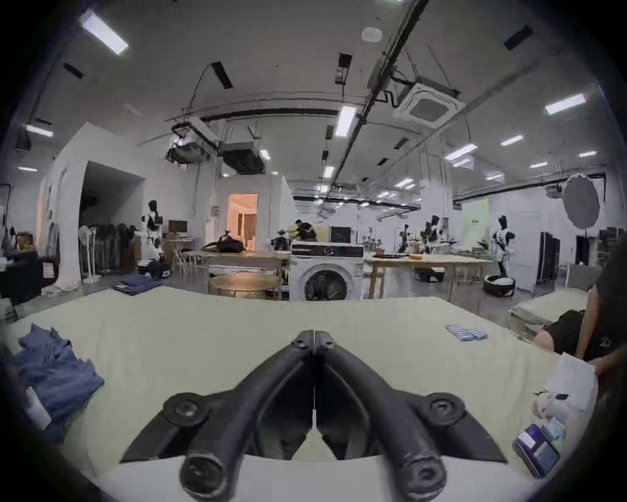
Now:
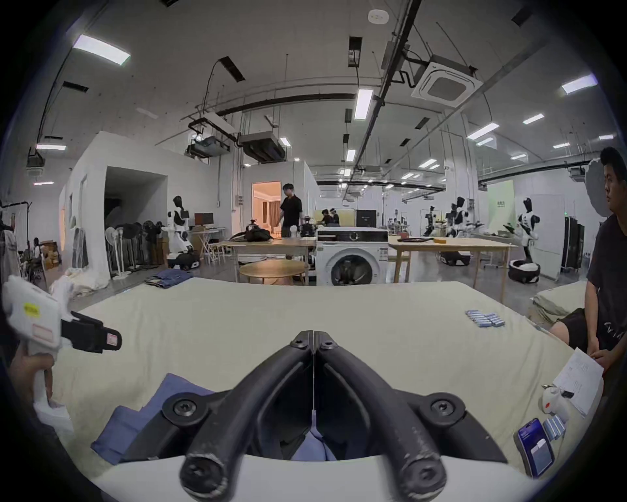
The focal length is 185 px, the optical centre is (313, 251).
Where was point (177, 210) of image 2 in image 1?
[152, 215]
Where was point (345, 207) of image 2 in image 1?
[320, 223]
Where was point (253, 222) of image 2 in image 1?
[227, 233]
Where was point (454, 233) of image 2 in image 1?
[428, 251]
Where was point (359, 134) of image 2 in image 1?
[339, 151]
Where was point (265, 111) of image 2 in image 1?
[249, 122]
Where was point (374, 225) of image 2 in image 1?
[349, 241]
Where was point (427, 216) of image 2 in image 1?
[401, 234]
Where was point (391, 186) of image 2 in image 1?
[366, 204]
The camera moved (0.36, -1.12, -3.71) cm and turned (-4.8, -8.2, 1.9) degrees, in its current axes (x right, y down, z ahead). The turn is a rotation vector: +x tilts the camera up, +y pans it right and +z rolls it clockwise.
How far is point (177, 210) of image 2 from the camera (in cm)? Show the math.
In image 1: (152, 215)
Lens distortion: too large to triangulate
Depth ~ 312.5 cm
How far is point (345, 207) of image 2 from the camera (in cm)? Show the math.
In image 1: (320, 223)
Lens distortion: small
With the camera's turn undone = (320, 223) rotated by (4.8, 8.2, -1.9) degrees = (346, 206)
Disparity in x = 346 - 345 = 1 px, too small to triangulate
Depth ~ 806.3 cm
